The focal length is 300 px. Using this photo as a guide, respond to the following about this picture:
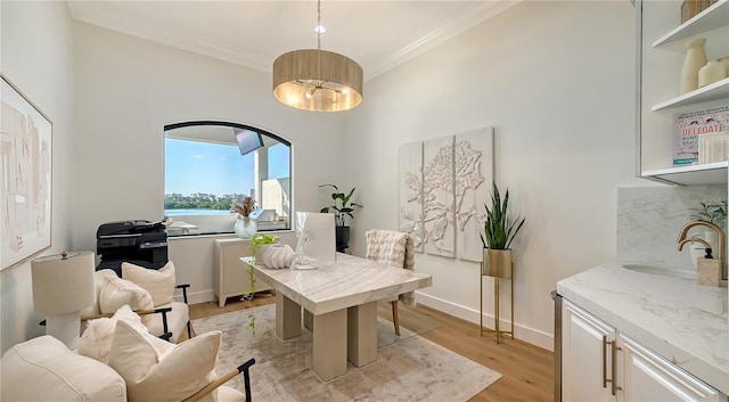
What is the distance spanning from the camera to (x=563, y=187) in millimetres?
2559

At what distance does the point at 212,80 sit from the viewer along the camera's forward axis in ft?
13.2

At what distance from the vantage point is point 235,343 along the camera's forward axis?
8.89 feet

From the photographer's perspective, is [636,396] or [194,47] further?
[194,47]

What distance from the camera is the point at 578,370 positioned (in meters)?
1.40

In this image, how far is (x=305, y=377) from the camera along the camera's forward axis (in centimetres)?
218

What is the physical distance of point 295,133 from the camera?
15.5ft

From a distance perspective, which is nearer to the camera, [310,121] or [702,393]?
[702,393]

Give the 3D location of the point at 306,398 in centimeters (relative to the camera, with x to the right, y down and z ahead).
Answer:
(-37, 128, 195)

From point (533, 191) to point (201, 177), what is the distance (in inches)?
163

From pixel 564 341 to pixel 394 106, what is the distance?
136 inches

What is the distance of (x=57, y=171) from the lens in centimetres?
247

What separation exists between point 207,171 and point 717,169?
4.82 metres

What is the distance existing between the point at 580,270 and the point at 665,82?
4.85 feet

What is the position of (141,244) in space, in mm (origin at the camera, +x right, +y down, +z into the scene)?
(-2237, 435, 3014)

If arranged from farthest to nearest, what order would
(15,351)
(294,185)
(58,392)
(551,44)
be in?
(294,185), (551,44), (15,351), (58,392)

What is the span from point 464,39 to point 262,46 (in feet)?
8.39

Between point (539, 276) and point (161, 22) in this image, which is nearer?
point (539, 276)

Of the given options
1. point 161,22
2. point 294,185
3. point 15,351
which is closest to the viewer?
point 15,351

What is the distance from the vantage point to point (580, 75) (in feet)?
8.07

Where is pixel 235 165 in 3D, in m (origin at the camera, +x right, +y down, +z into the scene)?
(-1.94, -0.53, 4.50)

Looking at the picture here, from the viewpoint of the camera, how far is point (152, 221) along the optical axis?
363 centimetres

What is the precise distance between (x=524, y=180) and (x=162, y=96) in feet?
13.9
